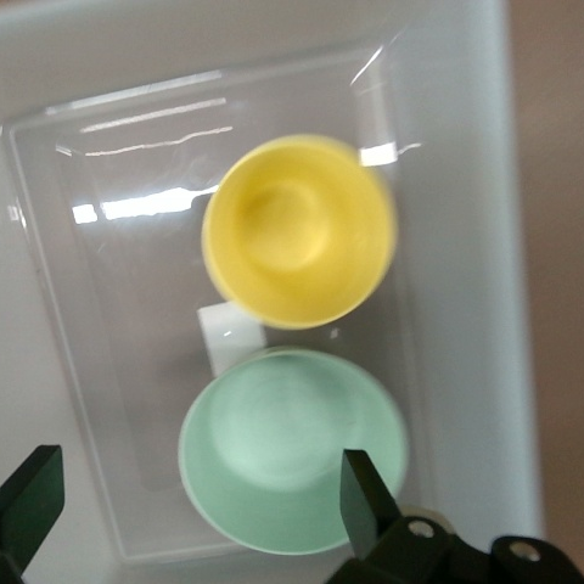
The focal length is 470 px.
In the wrist image, what vertical offset does the yellow cup have from the end effector's pointing axis? Reply in plain English. Should be 3.6 in up.
what's the forward distance to the yellow cup from the fingertips along the gripper's pointing direction
Reply in plain English. That'd be 4.5 in.
lateral delta fingertips to the yellow cup
Reply in plain English. Roughly 1.9 in right for the yellow cup.
